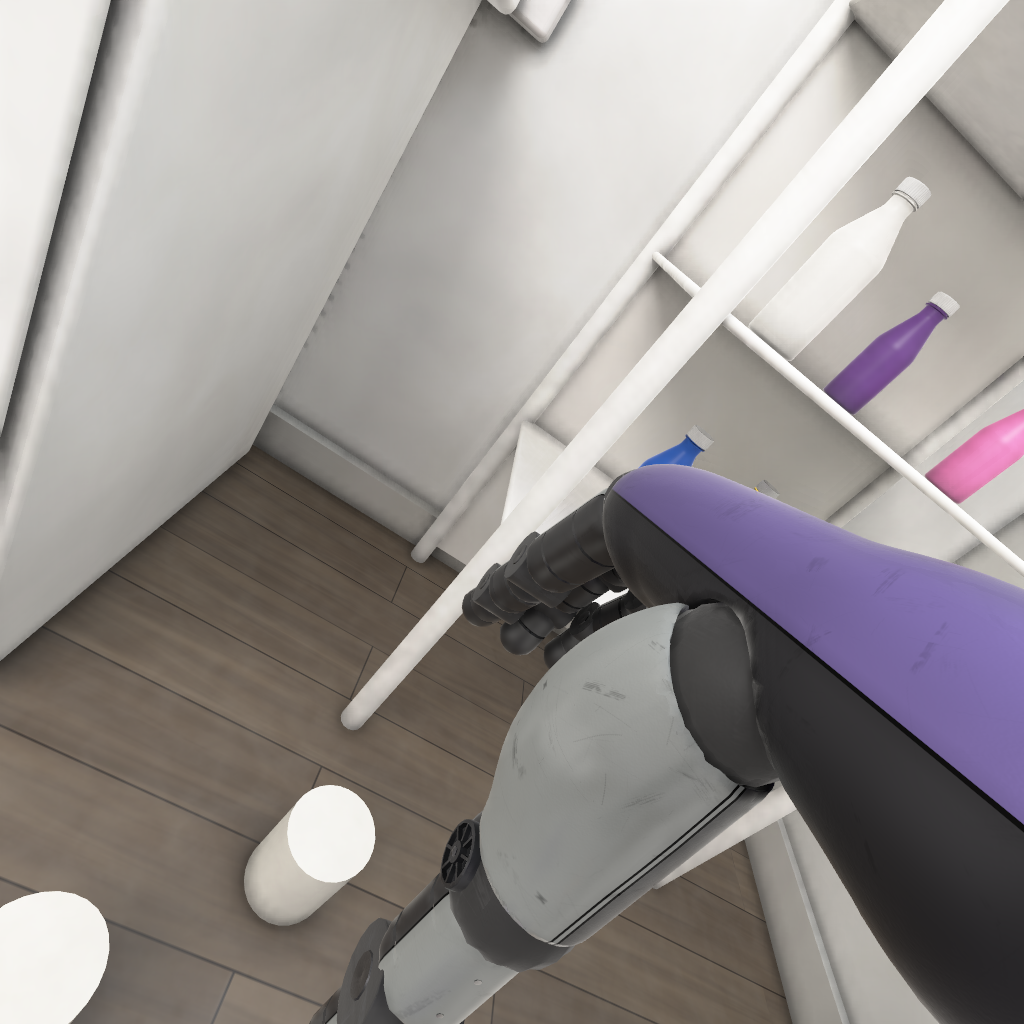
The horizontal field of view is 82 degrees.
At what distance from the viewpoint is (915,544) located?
3.978ft

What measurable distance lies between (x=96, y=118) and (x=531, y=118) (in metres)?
0.734

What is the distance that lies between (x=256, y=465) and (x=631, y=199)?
2.763ft

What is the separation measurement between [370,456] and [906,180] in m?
0.966

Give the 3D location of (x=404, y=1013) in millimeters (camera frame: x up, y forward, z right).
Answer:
(-137, 159, -29)

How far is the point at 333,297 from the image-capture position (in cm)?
107.0

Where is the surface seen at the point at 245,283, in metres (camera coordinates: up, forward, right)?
(0.251, 0.643, -0.293)

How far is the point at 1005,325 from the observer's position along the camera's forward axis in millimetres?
934

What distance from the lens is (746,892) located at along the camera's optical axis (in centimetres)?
113.7

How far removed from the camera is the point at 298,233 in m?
0.696

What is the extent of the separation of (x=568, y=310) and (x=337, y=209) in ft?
1.414

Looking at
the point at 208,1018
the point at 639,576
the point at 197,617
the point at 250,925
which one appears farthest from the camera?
the point at 197,617

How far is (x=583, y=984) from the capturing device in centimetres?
80.8

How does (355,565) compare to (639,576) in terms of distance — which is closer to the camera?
(639,576)

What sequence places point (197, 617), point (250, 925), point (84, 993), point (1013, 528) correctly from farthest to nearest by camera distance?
1. point (1013, 528)
2. point (197, 617)
3. point (250, 925)
4. point (84, 993)

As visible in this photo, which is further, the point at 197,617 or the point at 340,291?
the point at 340,291

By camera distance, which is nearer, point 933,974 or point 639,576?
point 933,974

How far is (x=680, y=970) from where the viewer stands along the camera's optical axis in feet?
3.017

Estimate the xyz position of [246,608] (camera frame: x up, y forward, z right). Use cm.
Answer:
(-15.0, 91.2, -41.4)

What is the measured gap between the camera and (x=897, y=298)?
929mm

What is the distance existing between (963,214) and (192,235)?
40.52 inches

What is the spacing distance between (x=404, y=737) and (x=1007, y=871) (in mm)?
933

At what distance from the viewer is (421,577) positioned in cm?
122.3
